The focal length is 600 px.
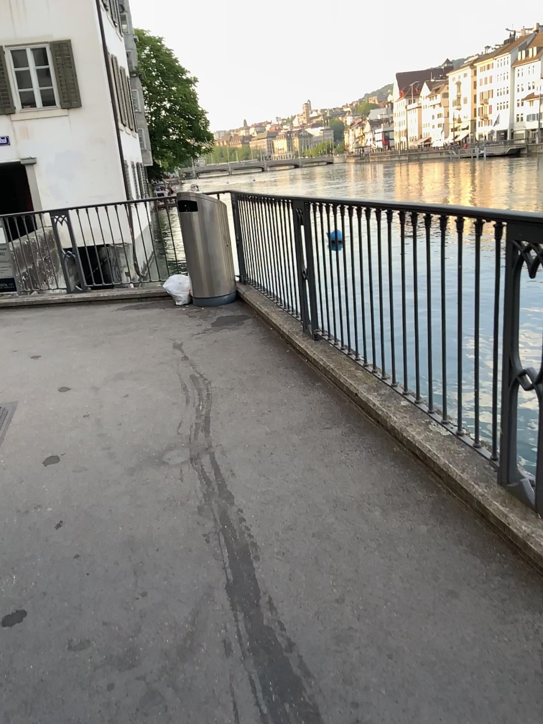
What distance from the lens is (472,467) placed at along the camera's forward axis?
240 centimetres

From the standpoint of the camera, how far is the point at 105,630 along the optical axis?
1.96m

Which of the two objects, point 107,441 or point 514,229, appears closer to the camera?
point 514,229

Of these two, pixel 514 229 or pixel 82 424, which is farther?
pixel 82 424

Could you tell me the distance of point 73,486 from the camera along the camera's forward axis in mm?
2865

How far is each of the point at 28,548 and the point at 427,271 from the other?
6.42ft

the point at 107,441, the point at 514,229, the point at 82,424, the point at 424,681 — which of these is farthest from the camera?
the point at 82,424

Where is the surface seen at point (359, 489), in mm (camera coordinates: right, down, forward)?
(375, 561, 2609)

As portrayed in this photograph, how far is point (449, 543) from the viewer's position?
7.19ft

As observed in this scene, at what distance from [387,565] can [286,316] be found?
9.73ft

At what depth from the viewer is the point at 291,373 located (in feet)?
13.5

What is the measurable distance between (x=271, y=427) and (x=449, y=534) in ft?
4.17

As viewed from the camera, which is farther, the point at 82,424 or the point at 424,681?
the point at 82,424

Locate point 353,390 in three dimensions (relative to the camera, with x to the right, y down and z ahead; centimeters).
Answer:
(47, 18, 352)

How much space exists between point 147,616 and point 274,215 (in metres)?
3.42

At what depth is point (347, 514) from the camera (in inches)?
96.0

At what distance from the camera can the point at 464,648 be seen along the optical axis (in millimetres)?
1736

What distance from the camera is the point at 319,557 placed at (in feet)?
7.21

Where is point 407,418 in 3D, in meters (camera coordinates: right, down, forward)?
(0.67, 0.29, 3.01)

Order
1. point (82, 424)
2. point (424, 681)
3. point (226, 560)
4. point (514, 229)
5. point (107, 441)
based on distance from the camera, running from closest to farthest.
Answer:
point (424, 681)
point (514, 229)
point (226, 560)
point (107, 441)
point (82, 424)

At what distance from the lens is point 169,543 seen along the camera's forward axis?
238 cm

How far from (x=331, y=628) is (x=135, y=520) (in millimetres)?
1032

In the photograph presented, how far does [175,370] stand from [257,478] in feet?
5.78
